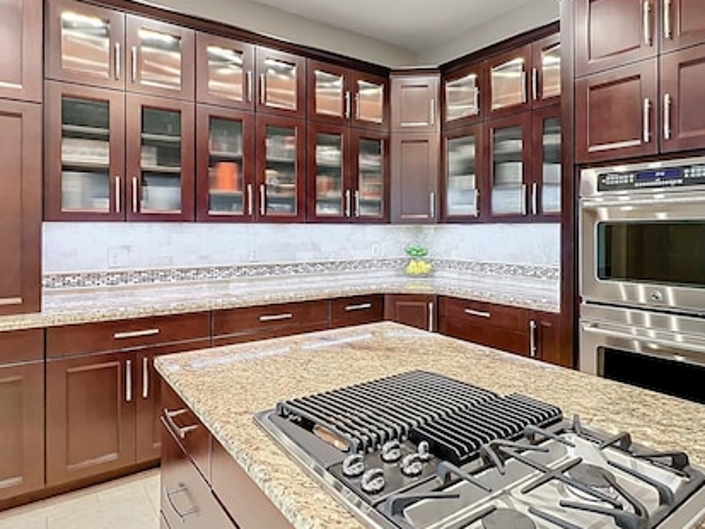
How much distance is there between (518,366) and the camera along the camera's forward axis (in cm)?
150

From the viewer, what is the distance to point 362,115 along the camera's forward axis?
3.83 metres

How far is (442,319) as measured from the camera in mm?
3581

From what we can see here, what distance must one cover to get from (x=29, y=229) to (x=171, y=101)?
1.06 metres

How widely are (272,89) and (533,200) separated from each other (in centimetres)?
192

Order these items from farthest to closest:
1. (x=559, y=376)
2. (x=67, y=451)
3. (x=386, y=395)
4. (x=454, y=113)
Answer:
(x=454, y=113) > (x=67, y=451) > (x=559, y=376) > (x=386, y=395)

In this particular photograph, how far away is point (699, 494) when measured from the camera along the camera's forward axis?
0.74m

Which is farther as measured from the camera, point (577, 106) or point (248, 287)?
point (248, 287)

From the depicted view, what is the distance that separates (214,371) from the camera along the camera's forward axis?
1.46 m

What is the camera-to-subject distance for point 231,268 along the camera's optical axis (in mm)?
3629

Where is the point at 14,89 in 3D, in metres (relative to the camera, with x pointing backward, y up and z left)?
(-2.50, 0.86, 1.63)

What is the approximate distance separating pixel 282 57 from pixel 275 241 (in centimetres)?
132

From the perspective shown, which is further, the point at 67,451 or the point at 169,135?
the point at 169,135

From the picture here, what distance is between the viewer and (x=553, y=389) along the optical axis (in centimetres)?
127

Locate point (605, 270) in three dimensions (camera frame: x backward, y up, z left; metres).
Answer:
(-2.31, -0.02, -1.21)

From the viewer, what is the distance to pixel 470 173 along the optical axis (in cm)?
372

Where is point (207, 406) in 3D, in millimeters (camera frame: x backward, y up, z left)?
(-1185, -321, 325)

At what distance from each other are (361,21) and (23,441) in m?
3.43

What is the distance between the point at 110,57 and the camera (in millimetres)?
2826

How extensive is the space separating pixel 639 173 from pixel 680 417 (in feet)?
4.69

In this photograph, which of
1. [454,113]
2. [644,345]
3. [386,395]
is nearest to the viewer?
[386,395]

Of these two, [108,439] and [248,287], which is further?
[248,287]

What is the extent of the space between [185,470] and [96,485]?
67.2 inches
